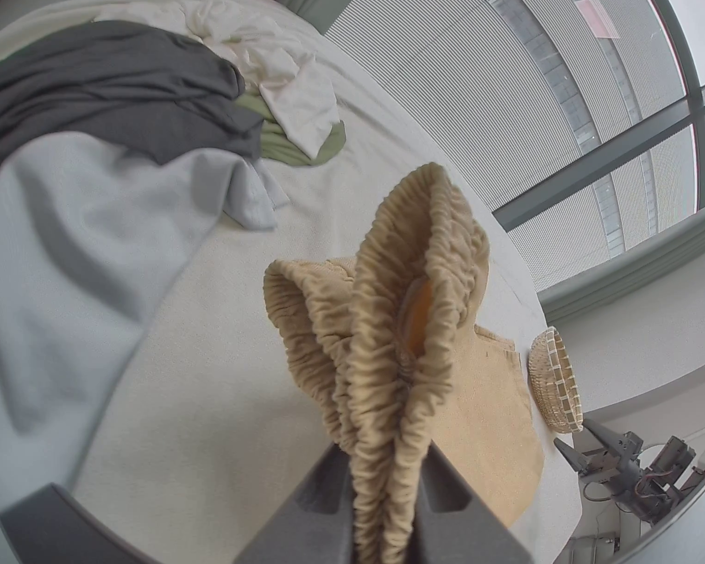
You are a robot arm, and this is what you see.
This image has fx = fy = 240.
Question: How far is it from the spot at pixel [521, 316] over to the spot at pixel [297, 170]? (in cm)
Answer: Approximately 68 cm.

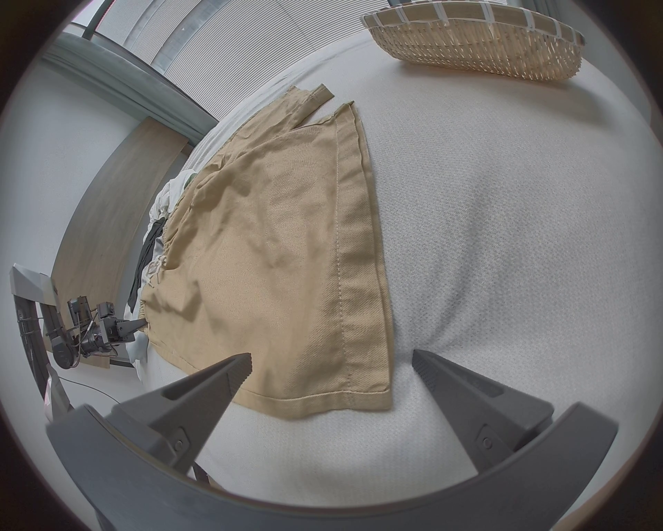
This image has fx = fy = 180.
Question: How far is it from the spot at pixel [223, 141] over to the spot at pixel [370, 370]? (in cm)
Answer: Approximately 62 cm.

